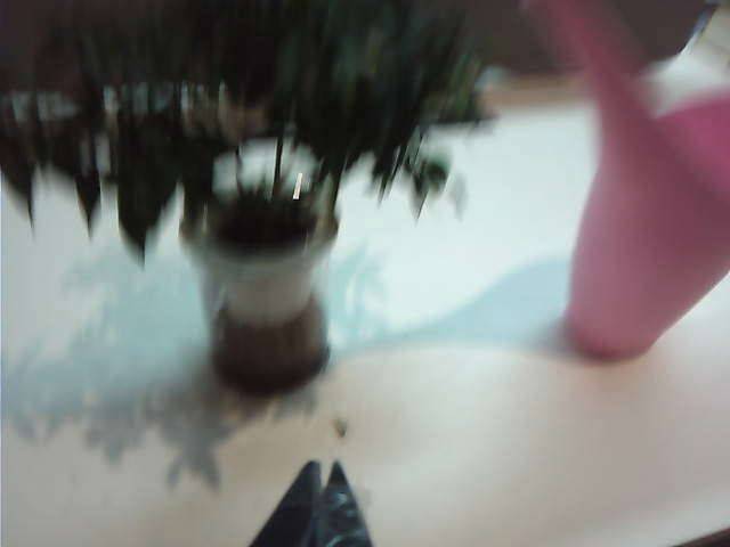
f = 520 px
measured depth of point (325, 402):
16.8 inches
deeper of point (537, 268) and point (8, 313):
Point (537, 268)
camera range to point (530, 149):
29.2 inches
